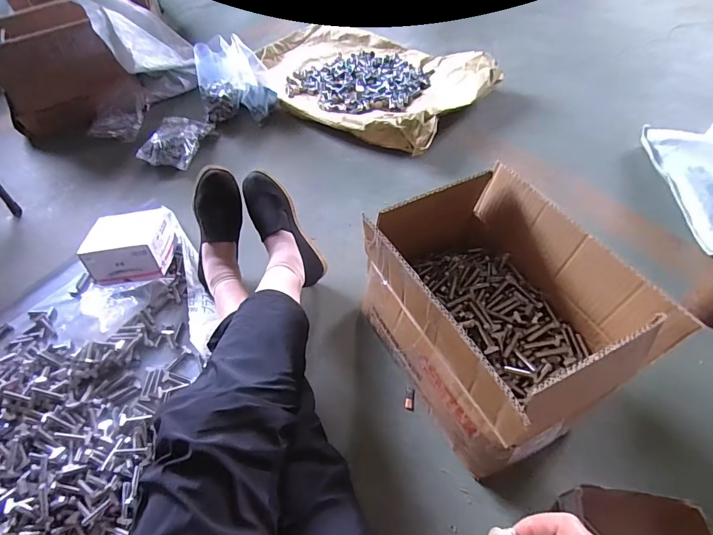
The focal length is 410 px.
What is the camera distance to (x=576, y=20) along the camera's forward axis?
61.73 inches

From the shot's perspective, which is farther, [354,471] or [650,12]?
[650,12]

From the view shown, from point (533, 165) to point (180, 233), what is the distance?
90.0 cm

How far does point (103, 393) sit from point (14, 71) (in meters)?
0.996

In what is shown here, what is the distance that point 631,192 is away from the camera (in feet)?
3.394

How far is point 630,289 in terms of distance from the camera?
0.545 m

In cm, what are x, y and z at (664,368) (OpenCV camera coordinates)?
(52.7, 17.4, 76.6)

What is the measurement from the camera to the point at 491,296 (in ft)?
2.289

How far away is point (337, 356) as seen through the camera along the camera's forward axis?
29.74 inches

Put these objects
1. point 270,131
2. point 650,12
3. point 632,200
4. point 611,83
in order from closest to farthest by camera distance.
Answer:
point 632,200 → point 270,131 → point 611,83 → point 650,12

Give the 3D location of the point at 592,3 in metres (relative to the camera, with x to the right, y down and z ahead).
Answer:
(0.882, -0.997, 1.645)

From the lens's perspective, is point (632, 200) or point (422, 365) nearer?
point (422, 365)

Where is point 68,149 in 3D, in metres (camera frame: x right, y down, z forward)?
(-0.864, -0.353, 1.140)

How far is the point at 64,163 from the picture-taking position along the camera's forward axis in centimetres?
112.4

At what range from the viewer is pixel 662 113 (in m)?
1.215

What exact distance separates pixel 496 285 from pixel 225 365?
45.5cm

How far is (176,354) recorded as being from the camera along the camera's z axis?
2.407 ft

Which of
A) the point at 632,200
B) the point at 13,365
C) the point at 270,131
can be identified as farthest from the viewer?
the point at 270,131

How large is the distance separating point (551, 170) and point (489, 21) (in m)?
0.747

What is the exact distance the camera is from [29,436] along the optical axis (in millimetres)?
604

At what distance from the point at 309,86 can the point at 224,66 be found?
273 millimetres

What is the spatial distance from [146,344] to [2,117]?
105.4 centimetres

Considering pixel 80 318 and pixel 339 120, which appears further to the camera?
pixel 339 120
